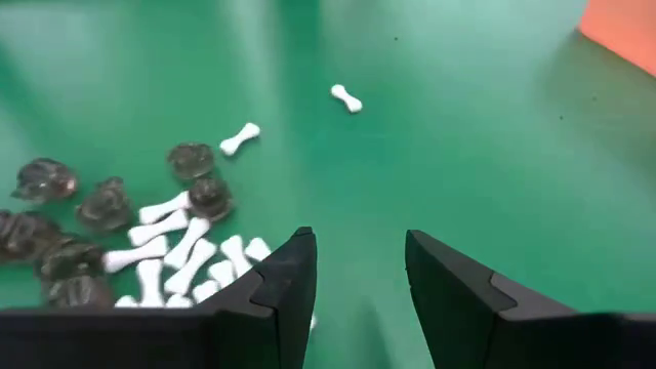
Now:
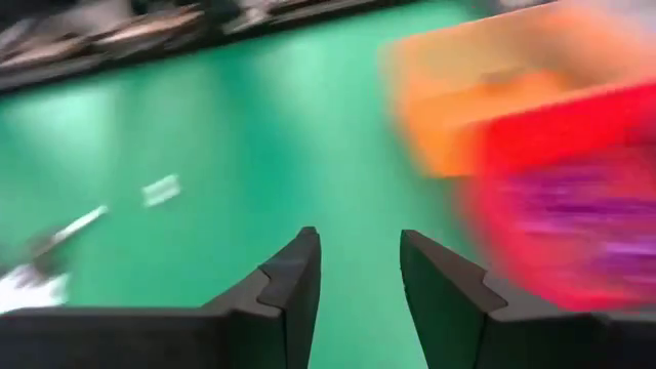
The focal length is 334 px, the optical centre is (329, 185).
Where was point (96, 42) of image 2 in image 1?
out of view
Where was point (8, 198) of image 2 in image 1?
[90, 111]
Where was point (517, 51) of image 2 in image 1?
out of view
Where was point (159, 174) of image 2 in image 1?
[328, 84]
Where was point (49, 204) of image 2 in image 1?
[170, 118]
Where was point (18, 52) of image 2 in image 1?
out of view
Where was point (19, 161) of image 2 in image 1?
[82, 66]
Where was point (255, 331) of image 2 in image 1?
on the gripper
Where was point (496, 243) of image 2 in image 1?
out of view
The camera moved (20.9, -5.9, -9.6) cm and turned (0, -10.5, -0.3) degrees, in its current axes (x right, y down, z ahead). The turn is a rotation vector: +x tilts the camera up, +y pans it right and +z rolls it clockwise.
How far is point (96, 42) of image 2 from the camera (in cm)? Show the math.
Match in image 1: out of view, so can't triangulate
Depth by eye: about 46.0 cm
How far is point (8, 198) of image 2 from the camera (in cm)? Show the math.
Match in image 1: (90, 111)
Lens distortion: small
With the camera's turn undone = (90, 111) rotated by (0, 10.5, 0.3) degrees = (173, 118)
Disparity in x = 173 - 8 = 165 px
Pixels from centre = 173 - 329 = -156 px
Depth = (focal length * move right - pixels from centre * move ahead) / disparity = (334 * 20.9 - (-156) * (-9.6)) / 165 = (6980.6 - 1497.6) / 165 = 5483 / 165 = 33.2 cm
